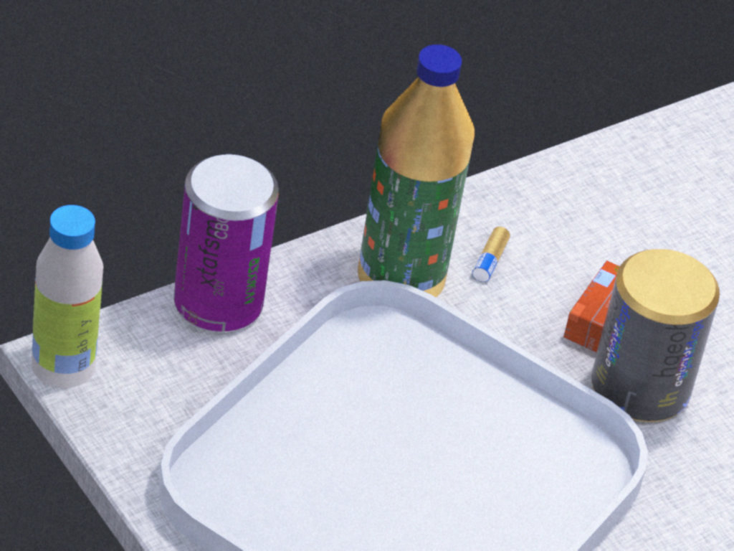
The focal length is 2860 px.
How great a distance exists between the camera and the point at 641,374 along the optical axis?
79.86 inches

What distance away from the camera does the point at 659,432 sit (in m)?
2.060

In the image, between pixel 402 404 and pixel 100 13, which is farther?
pixel 100 13

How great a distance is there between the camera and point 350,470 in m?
1.996

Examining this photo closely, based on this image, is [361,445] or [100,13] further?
[100,13]

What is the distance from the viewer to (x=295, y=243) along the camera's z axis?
2.154m

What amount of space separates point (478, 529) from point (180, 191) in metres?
1.643

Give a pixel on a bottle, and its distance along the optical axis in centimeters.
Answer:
(418, 179), 203.0 centimeters

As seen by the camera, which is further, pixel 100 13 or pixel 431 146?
pixel 100 13

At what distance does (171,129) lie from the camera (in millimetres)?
3638

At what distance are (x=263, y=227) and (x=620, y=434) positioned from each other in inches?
11.61

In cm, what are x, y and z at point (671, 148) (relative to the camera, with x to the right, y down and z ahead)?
(24.2, -10.1, 228.0)

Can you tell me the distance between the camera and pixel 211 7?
3818mm

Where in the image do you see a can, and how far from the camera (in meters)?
[225, 242], 2.009 meters

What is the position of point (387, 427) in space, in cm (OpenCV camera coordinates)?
(1.4, 10.7, 202.9)

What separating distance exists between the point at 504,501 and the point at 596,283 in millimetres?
212

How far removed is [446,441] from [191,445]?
0.596 ft

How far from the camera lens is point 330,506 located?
197.0 centimetres

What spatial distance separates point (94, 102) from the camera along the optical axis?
365.7 centimetres
